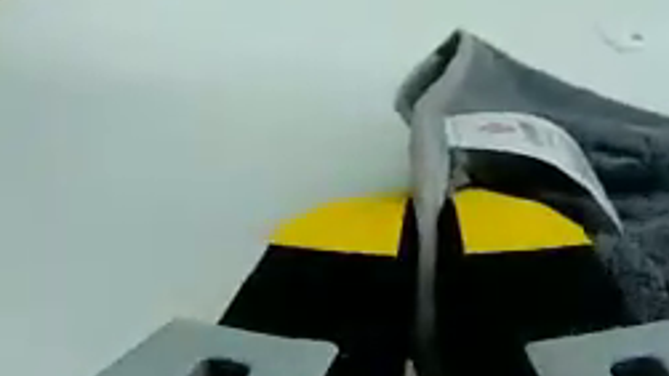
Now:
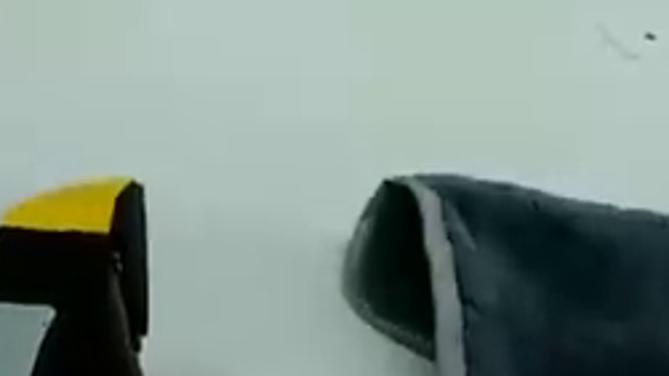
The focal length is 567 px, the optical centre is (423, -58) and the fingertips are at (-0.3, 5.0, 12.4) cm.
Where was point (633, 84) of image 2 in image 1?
[620, 63]
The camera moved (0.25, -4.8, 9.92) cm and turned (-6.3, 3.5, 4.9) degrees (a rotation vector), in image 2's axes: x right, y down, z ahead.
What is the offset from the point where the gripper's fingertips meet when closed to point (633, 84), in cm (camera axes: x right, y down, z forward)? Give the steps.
Same point in image 1: (620, 63)
Lens distortion: large, but it has little effect on this depth
Without the rotation = (620, 63) rotated by (6.3, -3.5, -4.9) degrees = (586, -18)
Shift in y = -18 - 84 = -102 px
Pixels from centre = -18 - (-58) = 40 px
Depth = (focal length · move down - pixels from centre · move ahead) / shift = (567 · (-4.8) - 40 · 9.92) / (-102) = (-2721.6 - 396.8) / (-102) = -3118.4 / (-102) = 30.6 cm
Right of the camera ≈ 12.2 cm
Down from the camera ≈ 8.2 cm
Offset = (right, down, depth) - fingertips = (12.2, 8.2, 30.6) - (-0.3, 5.0, 12.4) = (12.5, 3.2, 18.2) cm
Between the fingers? no
